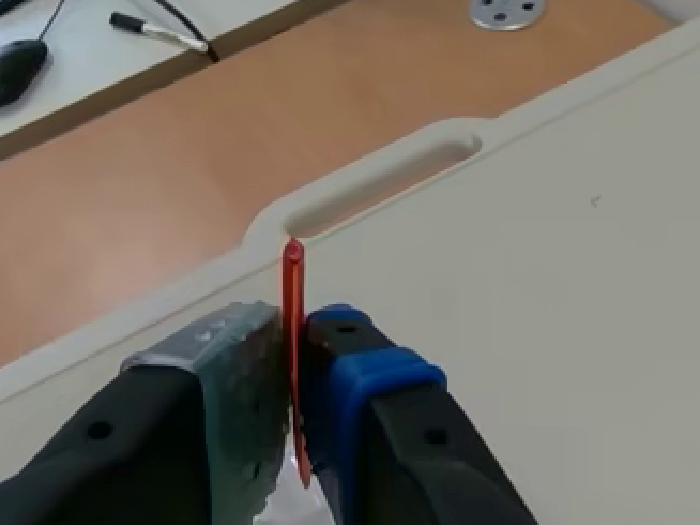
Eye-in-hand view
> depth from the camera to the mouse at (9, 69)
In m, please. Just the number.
0.864
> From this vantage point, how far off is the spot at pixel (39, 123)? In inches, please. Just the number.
33.0
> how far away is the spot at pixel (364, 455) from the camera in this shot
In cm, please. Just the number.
10.2
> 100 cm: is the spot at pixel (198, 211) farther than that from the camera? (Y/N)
N
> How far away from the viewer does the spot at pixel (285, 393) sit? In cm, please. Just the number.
13.0
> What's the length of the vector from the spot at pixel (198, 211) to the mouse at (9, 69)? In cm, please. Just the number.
29.1
